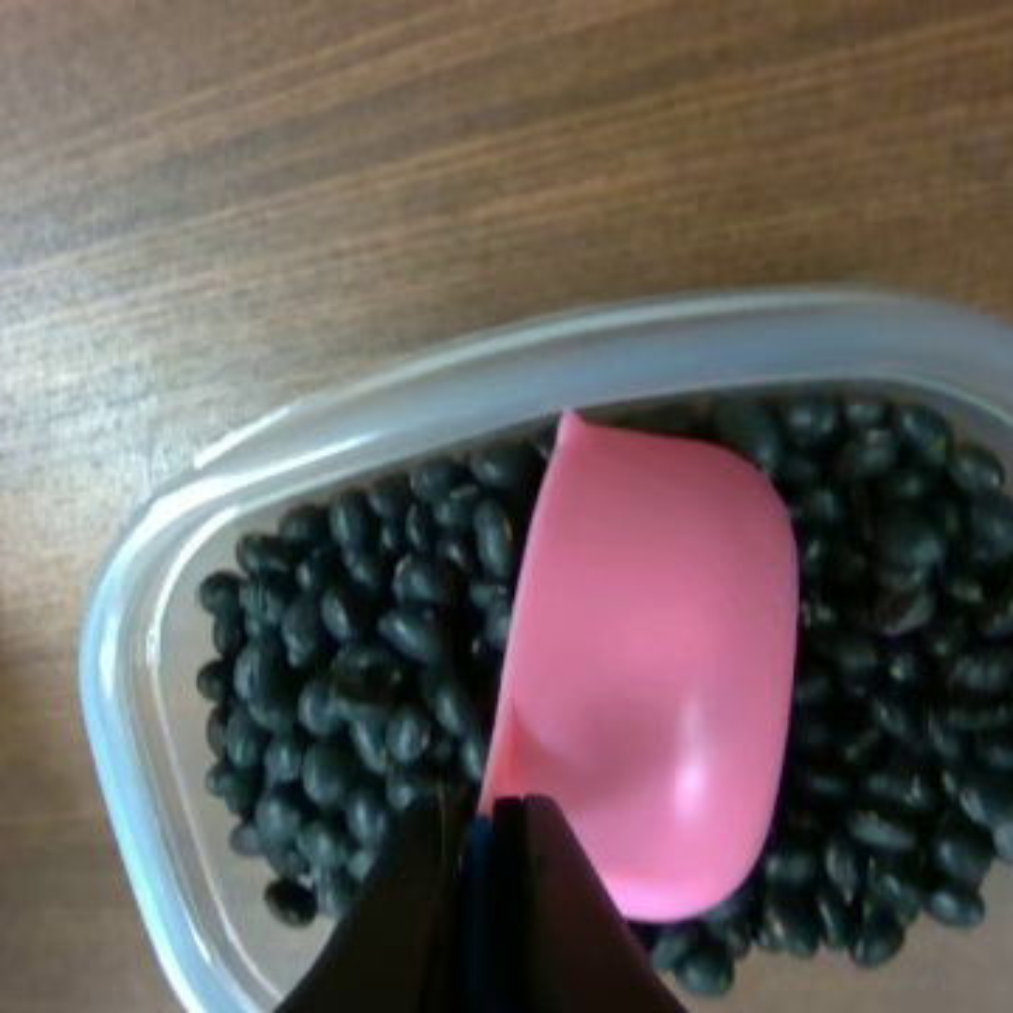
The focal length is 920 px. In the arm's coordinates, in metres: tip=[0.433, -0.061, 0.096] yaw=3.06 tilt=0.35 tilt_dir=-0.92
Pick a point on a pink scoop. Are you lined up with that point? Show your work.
Pink scoop: pixel (648, 671)
Where the gripper would land: (519, 767)
Offset right in the image ≈ 0.014 m
Offset up in the image ≈ 0.011 m
Image right, in the arm's axes = (cos(yaw), sin(yaw)) = (cos(3.06), sin(3.06)) = (-0.997, 0.082)
Image up, in the arm's axes = (-sin(yaw), cos(yaw)) = (-0.082, -0.997)
Move = offset right × image right + offset up × image up = 0.014 × (-0.997, 0.082) + 0.011 × (-0.082, -0.997) = (-0.015, -0.010) m
New position = tip + move = (0.433, -0.061) + (-0.015, -0.010) = (0.418, -0.071) m
Distance to move = √((-0.015)² + (-0.010)²) = 0.018 m
Lined up (within 0.02 m)? 0.018 < 0.02, so yes
